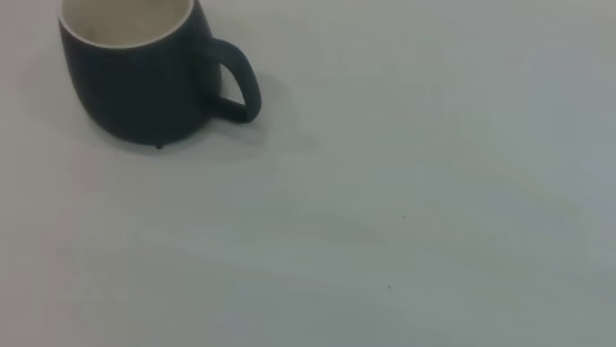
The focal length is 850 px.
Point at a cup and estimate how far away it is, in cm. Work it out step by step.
Pixel: (136, 84)
Opposite edges: (70, 74), (211, 33)
Apparent size = √((211 − 70)² + (74 − 33)²) = 147 px
Physical size ≈ 9.0 cm
Depth = focal length × physical size / apparent size = 850 × 9.0 / 147 = 52.0 cm
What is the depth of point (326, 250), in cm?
54.4
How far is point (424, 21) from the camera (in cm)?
64.4
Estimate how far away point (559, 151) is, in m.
0.587
